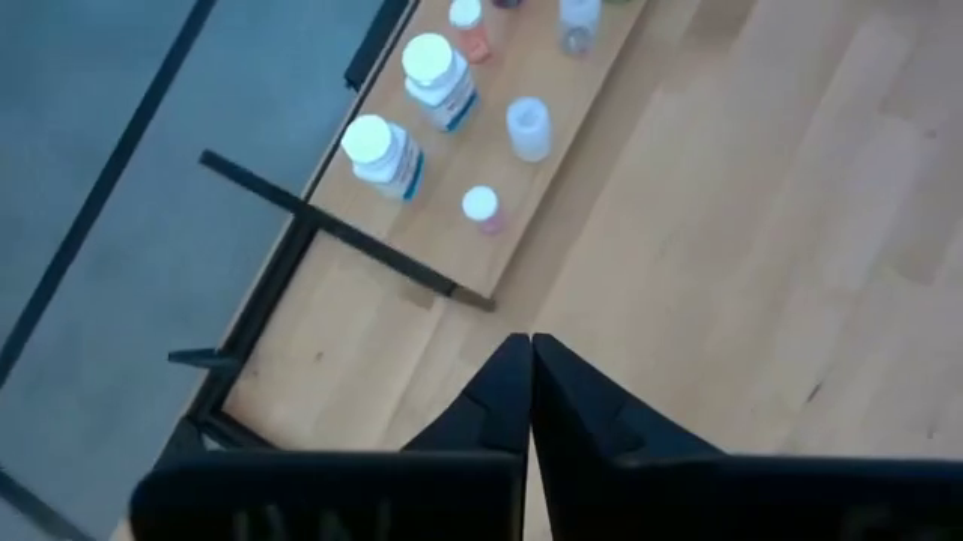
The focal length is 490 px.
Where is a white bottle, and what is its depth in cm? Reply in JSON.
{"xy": [440, 84], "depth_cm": 38.1}
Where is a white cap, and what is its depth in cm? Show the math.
Location: (429, 54)
Edge pixels: (407, 76), (445, 39)
Size in the image = √((445 − 407)² + (76 − 39)²) = 53 px
Physical size ≈ 4.0 cm
Depth = focal length × physical size ÷ size in the image = 490 × 4.0 ÷ 53 = 37.0 cm
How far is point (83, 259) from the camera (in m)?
1.591
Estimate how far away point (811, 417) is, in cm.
40.6
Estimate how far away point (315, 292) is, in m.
0.498
